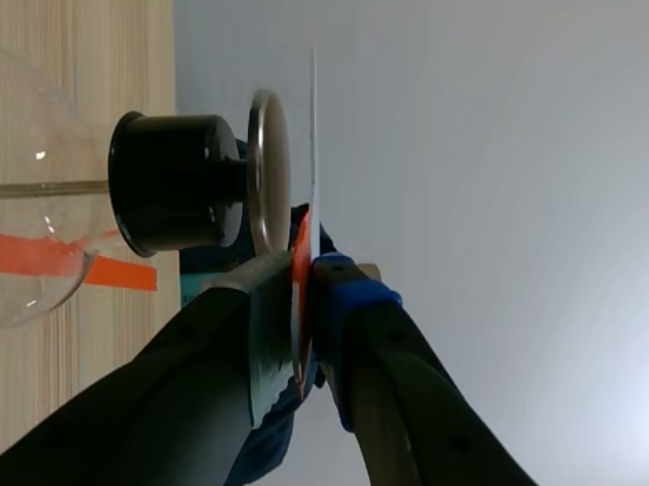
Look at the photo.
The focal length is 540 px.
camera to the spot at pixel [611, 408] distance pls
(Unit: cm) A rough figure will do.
around 143 cm

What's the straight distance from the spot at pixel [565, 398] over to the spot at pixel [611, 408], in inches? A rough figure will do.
around 6 in

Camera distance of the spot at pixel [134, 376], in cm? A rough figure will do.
around 8 cm

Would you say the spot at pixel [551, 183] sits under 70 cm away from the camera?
nope

